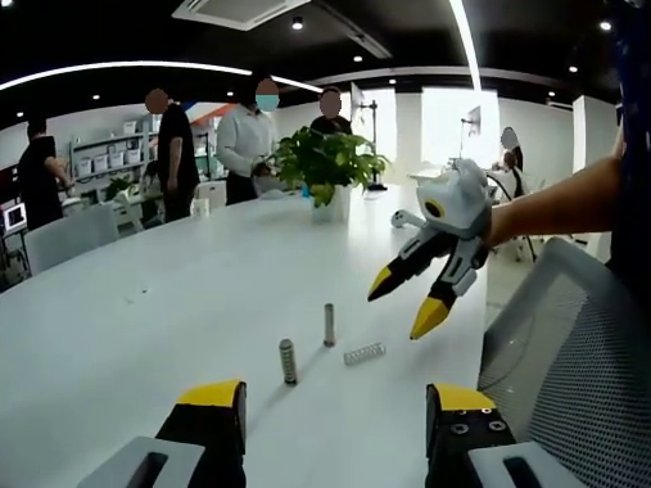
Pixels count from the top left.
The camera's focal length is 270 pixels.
- What's the distance from my viewpoint to the spot at pixel (533, 271)?
A. 8.9 cm
B. 13.0 cm
C. 18.8 cm
D. 27.2 cm
- D
- Between the spot at pixel (319, 437) and the spot at pixel (496, 67), what's the distance?
A. 346.0 cm
B. 694.1 cm
C. 490.1 cm
D. 983.0 cm
- C
- Estimate depth: the spot at pixel (140, 129).
A. 683.4 cm
B. 436.0 cm
- B
- camera to the spot at pixel (260, 298) distance pls
A. 22.9 cm
B. 45.3 cm
- B
- Need depth of the spot at pixel (390, 443) from the camera.
A. 9.7 cm
B. 18.7 cm
- B
- how far between the spot at pixel (390, 443) and the spot at pixel (533, 271)
A. 42.5 cm
B. 26.9 cm
- B
